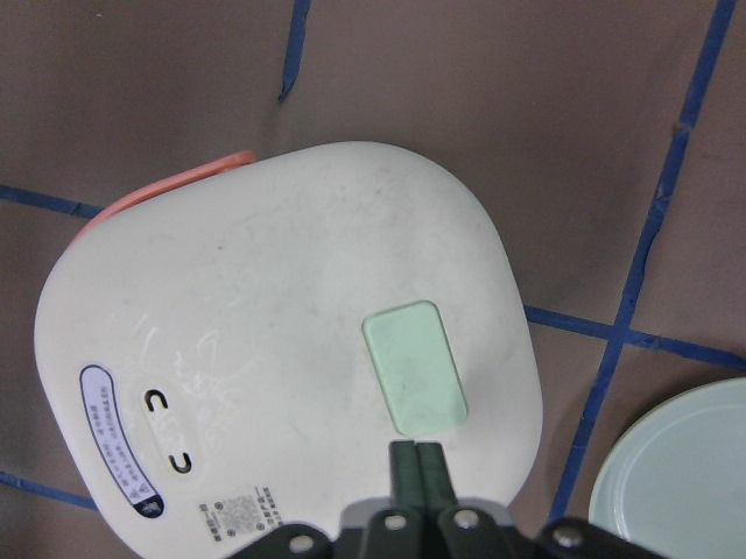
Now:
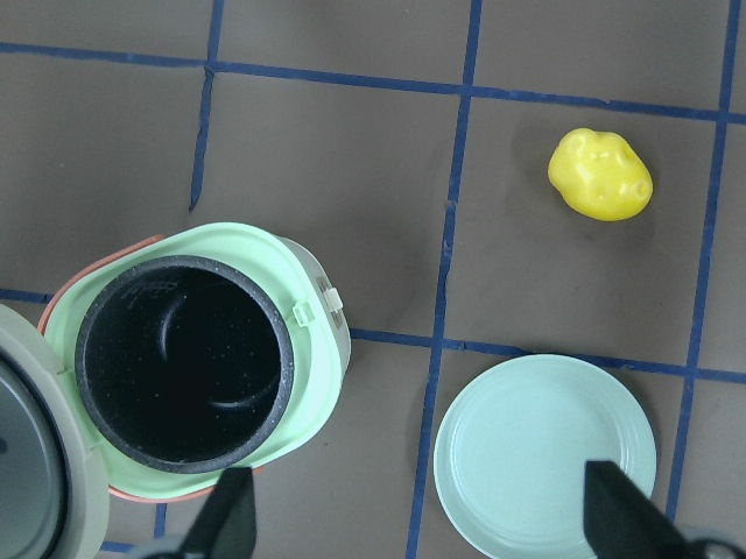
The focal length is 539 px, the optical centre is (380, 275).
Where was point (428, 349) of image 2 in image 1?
[603, 342]
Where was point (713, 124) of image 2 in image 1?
out of view
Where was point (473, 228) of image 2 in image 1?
[711, 171]
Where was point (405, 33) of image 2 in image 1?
out of view
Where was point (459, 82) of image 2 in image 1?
out of view
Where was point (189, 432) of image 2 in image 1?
hidden
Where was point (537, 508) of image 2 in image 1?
out of view
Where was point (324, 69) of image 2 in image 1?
out of view
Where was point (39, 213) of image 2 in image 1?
[68, 86]
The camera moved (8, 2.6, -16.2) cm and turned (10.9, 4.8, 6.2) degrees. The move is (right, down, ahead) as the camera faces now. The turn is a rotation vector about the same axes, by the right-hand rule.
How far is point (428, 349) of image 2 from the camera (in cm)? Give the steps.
In image 1: (603, 342)
Lens distortion: small
Corrected for the turn = (603, 342) rotated by (-10.9, -4.8, -6.2) degrees = (571, 423)
Shift in x = 571 − 428 = 143 px
Pixels from centre = 571 − 380 = 191 px
Depth = (focal length × move right − pixels from centre × move ahead) / shift = (539 × 8 − 191 × (-16.2)) / 143 = (4312 − (-3094.2)) / 143 = 7406.2 / 143 = 51.8 cm
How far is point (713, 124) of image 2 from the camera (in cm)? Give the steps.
In image 1: out of view, so can't triangulate
Depth ≈ 50.2 cm
